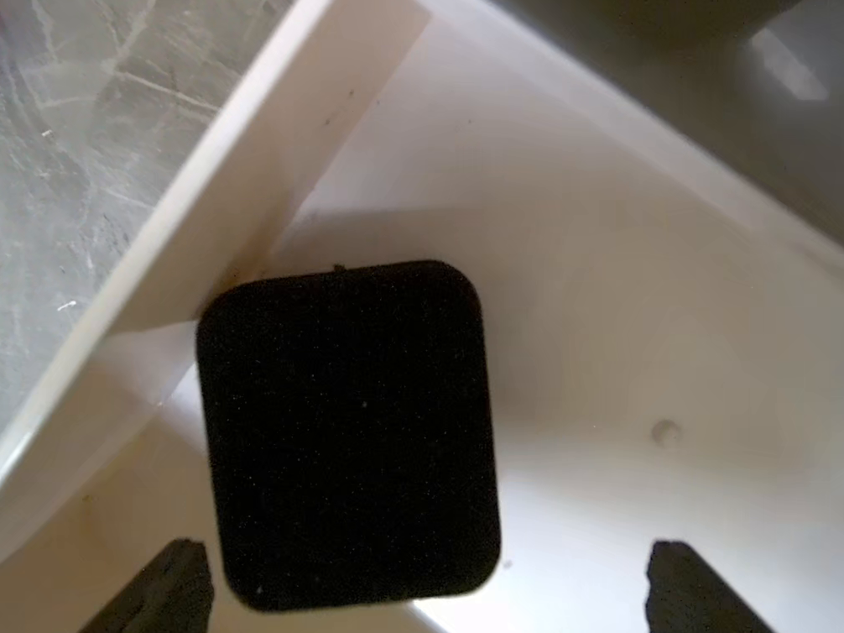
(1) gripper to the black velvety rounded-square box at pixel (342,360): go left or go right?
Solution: left
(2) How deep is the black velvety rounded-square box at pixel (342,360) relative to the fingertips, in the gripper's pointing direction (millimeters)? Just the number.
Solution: 22
